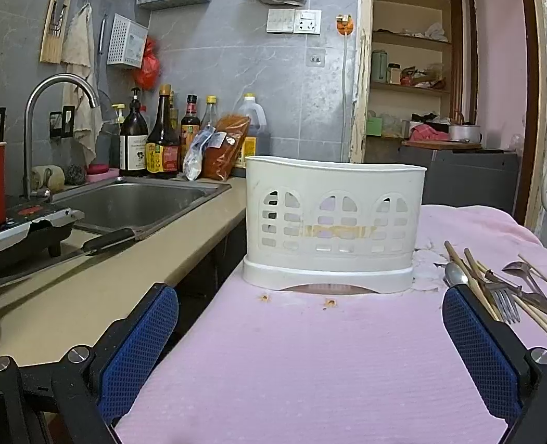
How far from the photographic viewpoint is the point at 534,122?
855 millimetres

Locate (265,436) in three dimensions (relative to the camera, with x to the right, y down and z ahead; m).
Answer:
(-0.008, 0.121, 0.150)

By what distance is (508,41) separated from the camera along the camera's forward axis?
45.90 inches

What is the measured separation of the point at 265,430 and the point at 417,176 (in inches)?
10.31

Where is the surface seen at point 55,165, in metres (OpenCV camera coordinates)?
(-0.584, -0.134, 0.695)

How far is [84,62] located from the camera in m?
0.649

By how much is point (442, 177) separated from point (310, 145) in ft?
2.242

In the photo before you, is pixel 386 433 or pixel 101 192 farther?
pixel 101 192

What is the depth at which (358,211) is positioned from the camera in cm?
29.4

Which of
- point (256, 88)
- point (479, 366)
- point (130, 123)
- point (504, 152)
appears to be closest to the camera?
point (479, 366)

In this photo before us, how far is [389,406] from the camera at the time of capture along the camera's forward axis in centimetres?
16.9

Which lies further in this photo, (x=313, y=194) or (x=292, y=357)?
(x=313, y=194)

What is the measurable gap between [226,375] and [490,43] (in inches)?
84.47

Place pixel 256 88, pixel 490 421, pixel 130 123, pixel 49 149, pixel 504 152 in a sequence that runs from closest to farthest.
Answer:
pixel 490 421 → pixel 49 149 → pixel 130 123 → pixel 256 88 → pixel 504 152

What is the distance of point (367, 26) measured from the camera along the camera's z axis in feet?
2.765

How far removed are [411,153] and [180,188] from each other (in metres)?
1.191

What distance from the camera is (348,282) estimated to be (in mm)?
309

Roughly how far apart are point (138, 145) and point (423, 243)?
2.561 feet

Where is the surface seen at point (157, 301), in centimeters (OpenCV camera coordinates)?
(-3.9, 2.7, 10.1)

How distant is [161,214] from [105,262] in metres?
0.492

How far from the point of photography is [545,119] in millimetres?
787

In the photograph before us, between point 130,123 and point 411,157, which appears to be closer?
point 130,123

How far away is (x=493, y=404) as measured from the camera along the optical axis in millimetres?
62
